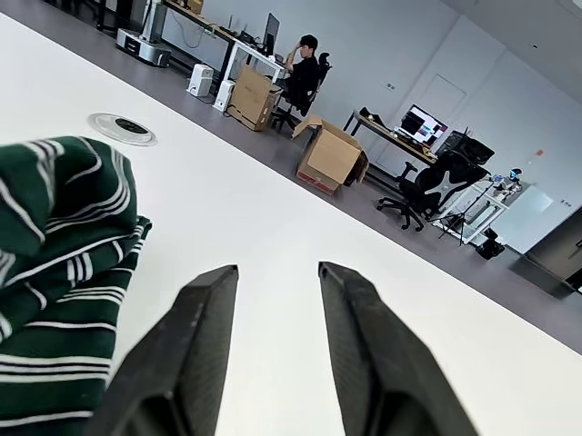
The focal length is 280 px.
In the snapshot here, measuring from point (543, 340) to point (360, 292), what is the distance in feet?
1.782

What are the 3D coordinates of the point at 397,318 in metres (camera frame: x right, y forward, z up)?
(0.026, 0.066, -0.019)

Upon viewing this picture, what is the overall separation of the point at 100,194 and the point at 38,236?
0.033 m

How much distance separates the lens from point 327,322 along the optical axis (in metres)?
0.082

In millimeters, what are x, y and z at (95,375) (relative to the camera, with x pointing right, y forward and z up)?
(-78, 111, -56)

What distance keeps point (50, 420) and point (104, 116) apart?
309 millimetres

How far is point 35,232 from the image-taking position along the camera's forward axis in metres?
0.102

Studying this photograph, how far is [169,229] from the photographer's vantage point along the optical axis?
0.729 ft

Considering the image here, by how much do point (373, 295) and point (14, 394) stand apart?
12.6 centimetres

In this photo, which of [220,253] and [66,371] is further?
[220,253]

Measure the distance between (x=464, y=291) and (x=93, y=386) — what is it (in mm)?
475

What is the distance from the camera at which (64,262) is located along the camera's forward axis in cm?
12.7

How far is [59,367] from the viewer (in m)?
0.107

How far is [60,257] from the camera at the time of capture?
0.125 meters

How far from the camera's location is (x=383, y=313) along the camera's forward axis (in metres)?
0.066

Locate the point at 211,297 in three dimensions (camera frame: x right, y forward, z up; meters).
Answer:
(-0.021, 0.073, -0.016)

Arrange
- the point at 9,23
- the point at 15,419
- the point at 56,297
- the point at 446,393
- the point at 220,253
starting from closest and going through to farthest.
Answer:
the point at 446,393 < the point at 15,419 < the point at 56,297 < the point at 220,253 < the point at 9,23

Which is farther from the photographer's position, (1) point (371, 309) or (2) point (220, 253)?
(2) point (220, 253)

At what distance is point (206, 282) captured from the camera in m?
0.079

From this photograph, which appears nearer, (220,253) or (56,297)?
(56,297)

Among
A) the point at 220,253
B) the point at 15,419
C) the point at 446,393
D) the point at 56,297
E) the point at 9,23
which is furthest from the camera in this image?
the point at 9,23

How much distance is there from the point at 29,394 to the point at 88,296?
0.159 feet

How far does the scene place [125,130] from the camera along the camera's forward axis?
0.306 meters
